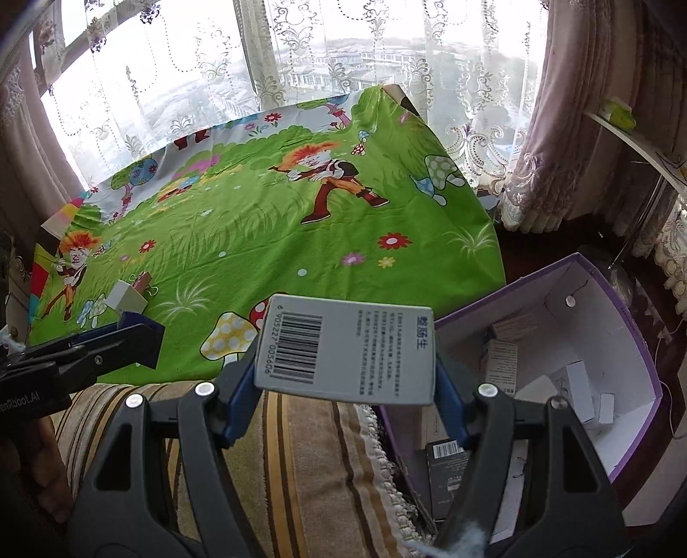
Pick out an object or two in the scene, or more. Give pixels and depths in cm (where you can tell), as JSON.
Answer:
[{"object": "white barcoded carton", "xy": [348, 354], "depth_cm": 9.3}, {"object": "open purple-edged box", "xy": [631, 328]}]

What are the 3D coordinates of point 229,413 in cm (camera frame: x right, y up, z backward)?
(-3.7, -4.6, -6.7)

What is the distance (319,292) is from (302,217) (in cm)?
12.0

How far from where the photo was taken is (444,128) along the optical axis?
0.78 metres

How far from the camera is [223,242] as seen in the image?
330 mm

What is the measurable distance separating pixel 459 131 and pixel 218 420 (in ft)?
3.31

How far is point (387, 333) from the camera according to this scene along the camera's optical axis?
0.317 ft

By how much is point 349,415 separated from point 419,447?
0.355ft

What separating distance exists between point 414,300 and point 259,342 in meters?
0.18

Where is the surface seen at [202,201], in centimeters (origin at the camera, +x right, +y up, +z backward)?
(-26.1, 11.7, -41.6)

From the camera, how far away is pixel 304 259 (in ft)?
0.96

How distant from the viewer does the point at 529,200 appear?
2.739 feet

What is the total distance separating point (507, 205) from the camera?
0.97 meters

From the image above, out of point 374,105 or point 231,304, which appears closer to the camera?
point 231,304

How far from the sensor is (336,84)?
587 mm

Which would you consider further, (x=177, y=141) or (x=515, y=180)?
(x=515, y=180)

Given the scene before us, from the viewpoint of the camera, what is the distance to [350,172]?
41.0cm

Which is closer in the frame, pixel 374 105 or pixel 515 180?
pixel 374 105
